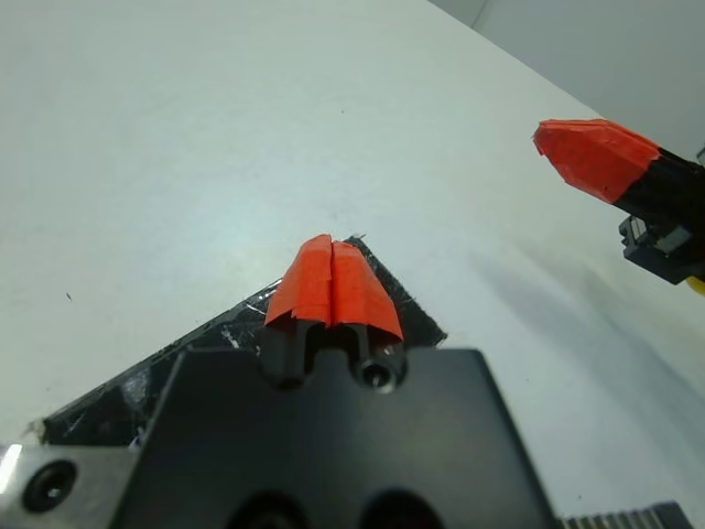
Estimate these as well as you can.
- please estimate depth for the spot at [693, 181]
- 15.0 centimeters
